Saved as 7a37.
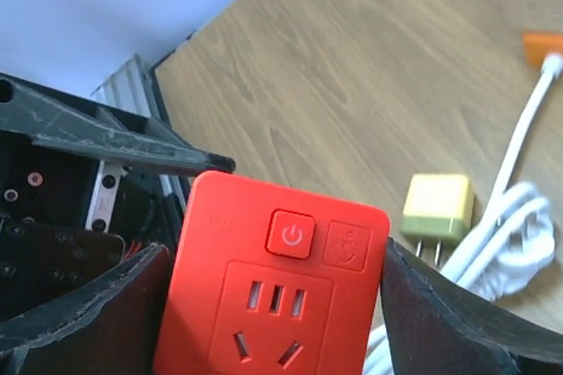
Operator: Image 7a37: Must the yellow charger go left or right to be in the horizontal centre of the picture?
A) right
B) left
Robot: B)
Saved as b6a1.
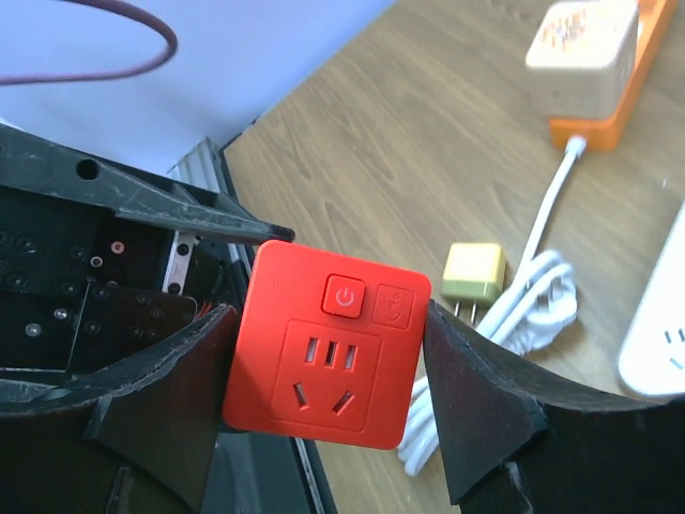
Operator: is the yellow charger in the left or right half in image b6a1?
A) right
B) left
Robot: A)
